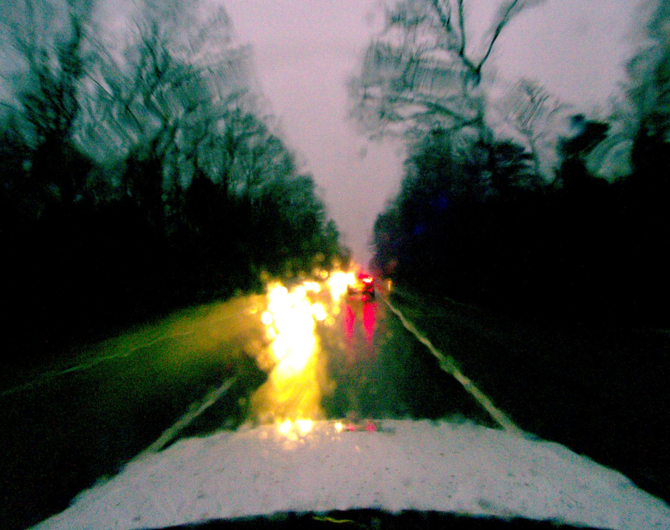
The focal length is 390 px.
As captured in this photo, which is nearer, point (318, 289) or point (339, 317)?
point (339, 317)

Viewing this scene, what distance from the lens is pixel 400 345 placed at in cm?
796

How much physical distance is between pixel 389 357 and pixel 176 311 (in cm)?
1794

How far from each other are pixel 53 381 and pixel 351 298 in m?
15.9

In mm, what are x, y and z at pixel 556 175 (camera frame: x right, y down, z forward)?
(10078, -4005, 17299)

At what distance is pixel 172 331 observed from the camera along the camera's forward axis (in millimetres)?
12585

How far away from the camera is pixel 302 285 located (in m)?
23.5

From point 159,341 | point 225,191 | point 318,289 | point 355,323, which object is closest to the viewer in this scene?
point 159,341

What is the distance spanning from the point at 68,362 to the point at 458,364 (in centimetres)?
761

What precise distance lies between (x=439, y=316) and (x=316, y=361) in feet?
25.6

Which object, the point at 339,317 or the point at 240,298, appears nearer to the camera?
the point at 339,317

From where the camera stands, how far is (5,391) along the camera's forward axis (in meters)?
5.92

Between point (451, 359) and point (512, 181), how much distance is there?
63.2 ft

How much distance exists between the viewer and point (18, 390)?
6101 mm

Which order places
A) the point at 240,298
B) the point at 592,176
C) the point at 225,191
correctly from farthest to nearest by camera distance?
1. the point at 225,191
2. the point at 240,298
3. the point at 592,176

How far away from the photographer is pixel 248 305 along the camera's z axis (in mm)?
21263

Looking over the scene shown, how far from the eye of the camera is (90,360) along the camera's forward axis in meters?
7.91

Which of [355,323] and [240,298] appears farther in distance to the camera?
[240,298]

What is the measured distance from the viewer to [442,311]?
1542cm

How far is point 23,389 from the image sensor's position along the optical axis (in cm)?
618

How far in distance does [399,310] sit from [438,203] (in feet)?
57.6

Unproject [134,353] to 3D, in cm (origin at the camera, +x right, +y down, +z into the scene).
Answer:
(-448, 195, 904)

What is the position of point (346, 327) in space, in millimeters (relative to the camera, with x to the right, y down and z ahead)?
(689, 3387, 21496)
